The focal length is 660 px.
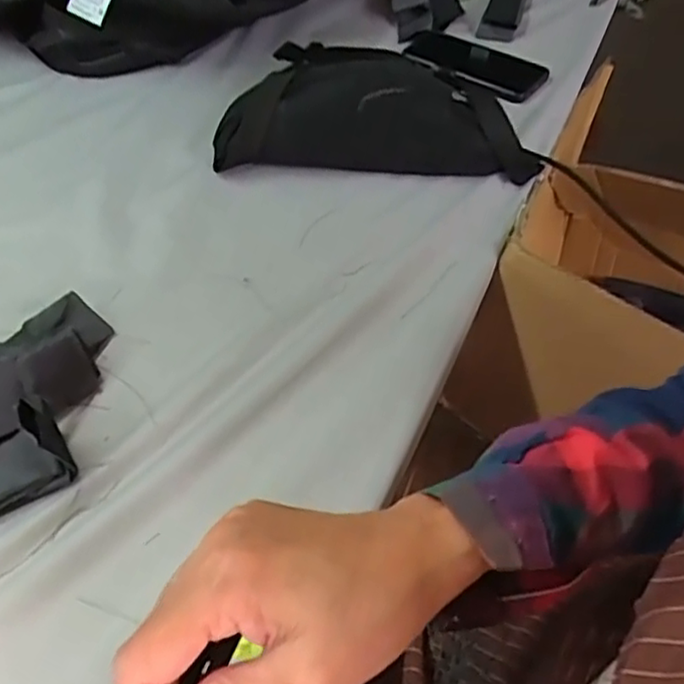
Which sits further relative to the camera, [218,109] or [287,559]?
[218,109]

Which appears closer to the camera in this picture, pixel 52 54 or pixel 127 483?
pixel 127 483

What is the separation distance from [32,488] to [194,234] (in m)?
0.263

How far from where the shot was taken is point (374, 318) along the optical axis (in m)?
0.532

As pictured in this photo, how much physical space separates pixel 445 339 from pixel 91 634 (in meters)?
0.325

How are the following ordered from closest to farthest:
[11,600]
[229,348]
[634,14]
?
[11,600] < [229,348] < [634,14]

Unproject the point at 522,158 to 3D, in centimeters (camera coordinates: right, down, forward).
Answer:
(16.7, -17.0, 61.2)

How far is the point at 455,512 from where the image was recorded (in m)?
0.258

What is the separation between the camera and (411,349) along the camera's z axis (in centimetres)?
52.7

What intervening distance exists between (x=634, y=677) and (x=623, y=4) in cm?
98.5

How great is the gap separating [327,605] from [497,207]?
487mm

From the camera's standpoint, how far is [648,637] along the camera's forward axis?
0.820 ft

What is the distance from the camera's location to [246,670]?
225 millimetres

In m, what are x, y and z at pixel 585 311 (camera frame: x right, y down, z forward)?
(0.199, -0.025, 0.540)

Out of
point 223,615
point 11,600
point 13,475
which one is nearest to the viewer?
point 223,615

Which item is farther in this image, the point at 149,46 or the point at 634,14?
the point at 634,14

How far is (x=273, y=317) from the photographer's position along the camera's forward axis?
537mm

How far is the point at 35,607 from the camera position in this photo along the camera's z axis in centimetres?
38.2

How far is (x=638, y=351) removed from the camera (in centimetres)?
55.7

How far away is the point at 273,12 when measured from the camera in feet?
2.553

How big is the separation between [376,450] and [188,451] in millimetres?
134

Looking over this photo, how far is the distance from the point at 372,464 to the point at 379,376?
7.3 centimetres

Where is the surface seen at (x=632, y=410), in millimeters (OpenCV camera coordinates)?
(142, 33, 322)
